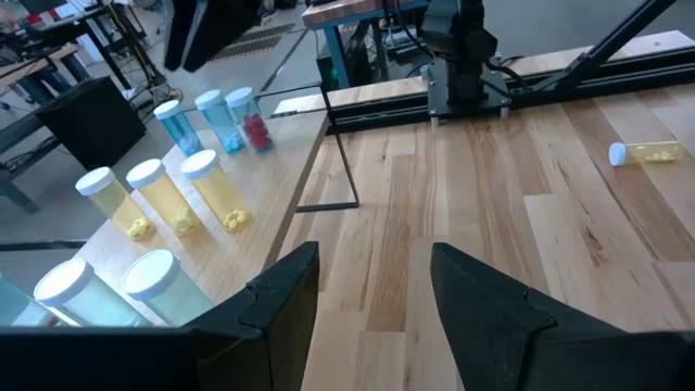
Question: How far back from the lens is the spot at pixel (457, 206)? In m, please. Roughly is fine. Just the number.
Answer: 0.43

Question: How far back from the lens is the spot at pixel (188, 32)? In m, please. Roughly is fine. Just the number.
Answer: 0.28

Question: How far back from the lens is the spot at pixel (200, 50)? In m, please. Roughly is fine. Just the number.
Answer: 0.28

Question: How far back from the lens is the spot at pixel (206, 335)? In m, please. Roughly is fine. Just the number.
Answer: 0.04

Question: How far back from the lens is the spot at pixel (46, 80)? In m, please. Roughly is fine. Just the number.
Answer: 3.24

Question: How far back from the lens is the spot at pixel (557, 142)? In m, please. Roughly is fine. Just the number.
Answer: 0.47

